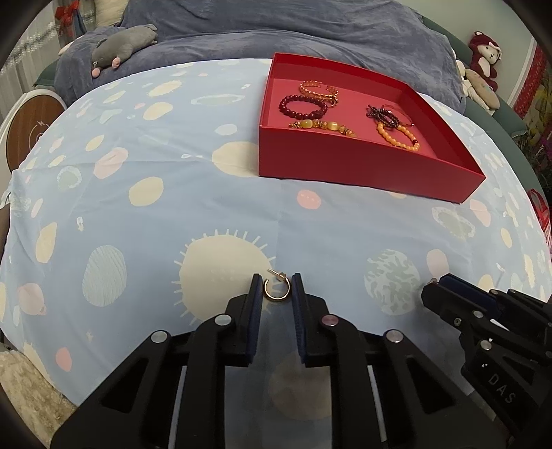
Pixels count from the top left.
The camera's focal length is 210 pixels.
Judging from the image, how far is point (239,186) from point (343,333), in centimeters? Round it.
My estimate is 13 cm.

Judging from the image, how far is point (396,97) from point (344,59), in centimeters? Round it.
My estimate is 60 cm.

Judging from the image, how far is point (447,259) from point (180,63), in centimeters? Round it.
My estimate is 99 cm.

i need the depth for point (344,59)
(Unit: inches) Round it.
26 in from the camera.

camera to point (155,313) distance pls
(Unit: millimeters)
I'd say 110 mm.

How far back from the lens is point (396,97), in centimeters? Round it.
It's about 29 cm away.

